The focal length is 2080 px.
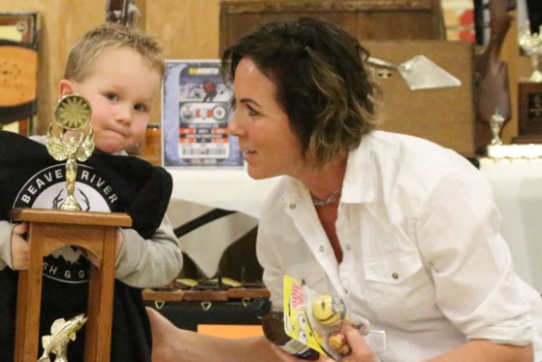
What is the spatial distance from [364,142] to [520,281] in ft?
1.14

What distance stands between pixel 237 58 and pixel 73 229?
0.60 meters

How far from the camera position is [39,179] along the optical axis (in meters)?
3.30

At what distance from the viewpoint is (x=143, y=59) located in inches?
134

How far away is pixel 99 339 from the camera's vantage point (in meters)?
3.12

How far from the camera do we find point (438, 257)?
10.6 ft

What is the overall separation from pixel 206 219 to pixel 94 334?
1.66m

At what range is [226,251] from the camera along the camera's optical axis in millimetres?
5233

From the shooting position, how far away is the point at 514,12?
6248 mm

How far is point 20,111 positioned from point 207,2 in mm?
1539

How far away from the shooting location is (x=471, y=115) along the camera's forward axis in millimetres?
5116

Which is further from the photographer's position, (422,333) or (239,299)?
(239,299)

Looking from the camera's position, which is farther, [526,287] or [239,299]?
[239,299]

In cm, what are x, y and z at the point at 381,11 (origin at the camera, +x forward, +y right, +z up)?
(559, 30, 45)

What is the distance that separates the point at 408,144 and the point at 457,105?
1.72m

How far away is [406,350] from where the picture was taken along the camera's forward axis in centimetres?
340

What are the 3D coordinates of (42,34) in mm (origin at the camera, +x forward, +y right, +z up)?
(9065, -996, 638)

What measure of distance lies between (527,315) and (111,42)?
80 cm

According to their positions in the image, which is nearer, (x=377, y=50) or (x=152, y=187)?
(x=152, y=187)

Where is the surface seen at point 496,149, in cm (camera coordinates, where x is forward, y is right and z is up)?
(539, 58, 8)

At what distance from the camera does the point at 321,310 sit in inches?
117
